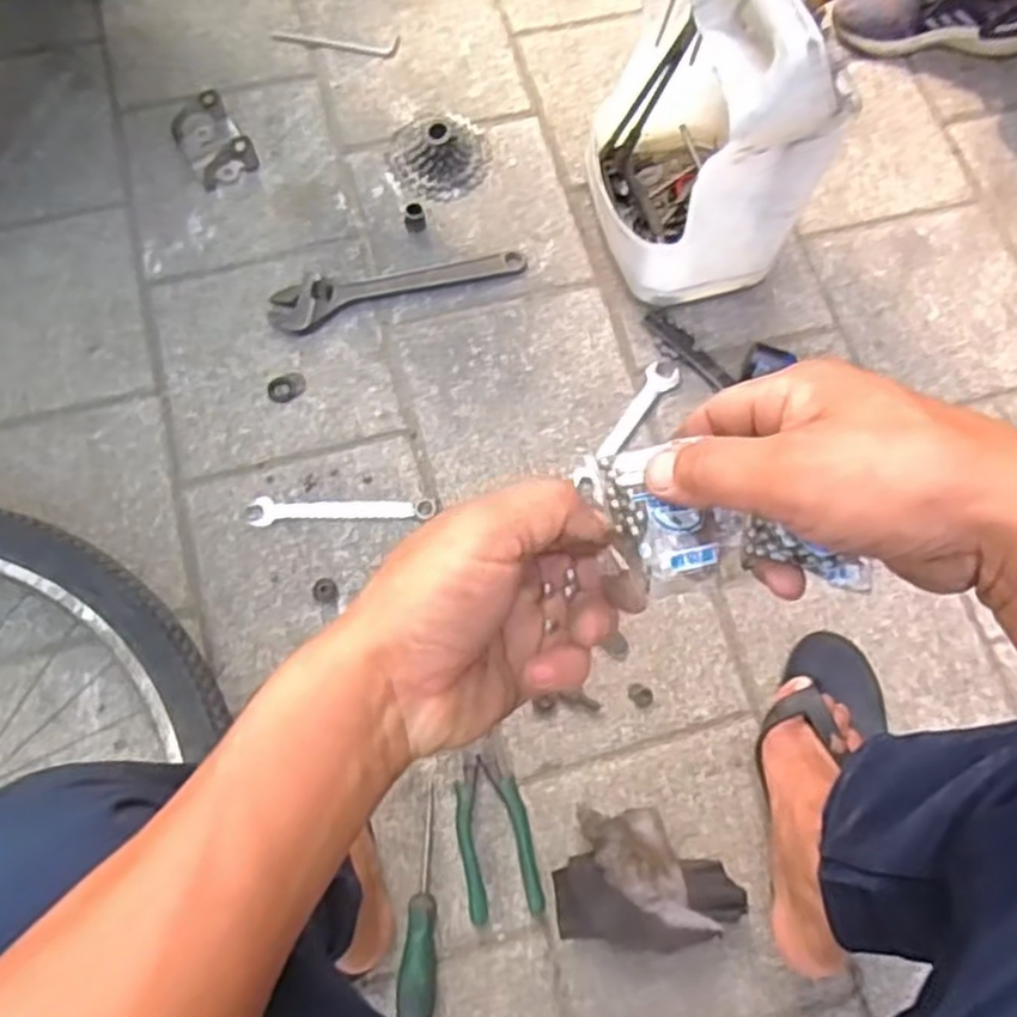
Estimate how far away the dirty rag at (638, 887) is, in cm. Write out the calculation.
Edge pixels: (555, 890), (745, 891)
Real size across the view ≈ 15.9 cm
Size in pixels = sqrt((745 - 555)^2 + (891 - 890)^2) = 190 px
Focal length ≈ 870 px
Depth = focal length * real size / size in pixels = 870 * 15.9 / 190 = 72.8 cm
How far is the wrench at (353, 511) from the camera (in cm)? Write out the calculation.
Edge pixels: (245, 511), (436, 511)
Real size across the view ≈ 18.7 cm
Size in pixels = 436 - 245 = 191 px
Depth = focal length * real size / size in pixels = 870 * 18.7 / 191 = 85.2 cm
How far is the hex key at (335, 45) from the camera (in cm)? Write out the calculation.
Edge pixels: (271, 38), (401, 43)
Real size across the view ≈ 15.9 cm
Size in pixels = sqrt((401 - 271)^2 + (43 - 38)^2) = 130 px
Depth = focal length * real size / size in pixels = 870 * 15.9 / 130 = 106.4 cm
